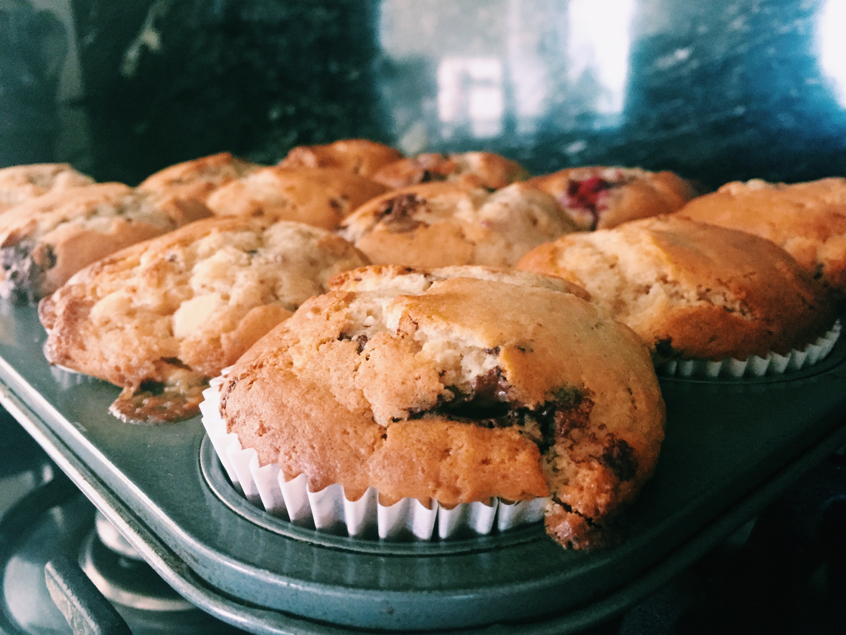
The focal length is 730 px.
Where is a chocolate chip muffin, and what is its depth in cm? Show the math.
Pixel: (458, 400)
Edge pixels: (227, 377), (661, 421)
Size in the image = √((661 − 227)² + (421 − 377)²) = 436 px
Physical size ≈ 7.8 cm
Depth = focal length × physical size ÷ size in the image = 730 × 7.8 ÷ 436 = 13.1 cm
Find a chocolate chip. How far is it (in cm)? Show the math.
Pixel: (400, 213)
Edge pixels: (381, 223), (425, 201)
Size in the image = √((425 − 381)² + (223 − 201)²) = 49 px
Physical size ≈ 1.6 cm
Depth = focal length × physical size ÷ size in the image = 730 × 1.6 ÷ 49 = 23.8 cm
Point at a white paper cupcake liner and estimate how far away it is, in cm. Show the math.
Pixel: (352, 510)
Edge pixels: (220, 460), (537, 520)
Size in the image = √((537 − 220)² + (520 − 460)²) = 323 px
Physical size ≈ 5.6 cm
Depth = focal length × physical size ÷ size in the image = 730 × 5.6 ÷ 323 = 12.7 cm
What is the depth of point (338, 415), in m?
0.129
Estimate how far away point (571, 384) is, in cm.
13.2
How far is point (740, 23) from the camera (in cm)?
26.7
